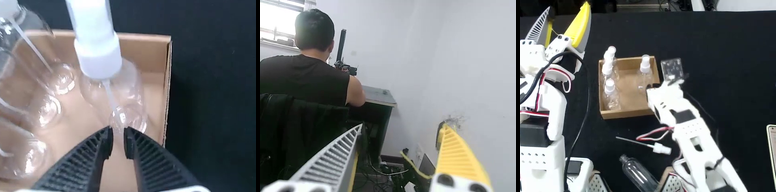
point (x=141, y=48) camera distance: 19.5 cm
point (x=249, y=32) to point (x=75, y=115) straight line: 20.7 cm
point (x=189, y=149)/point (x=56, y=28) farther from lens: Point (x=56, y=28)
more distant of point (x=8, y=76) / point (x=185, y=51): Point (x=185, y=51)
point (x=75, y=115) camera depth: 21.5 cm
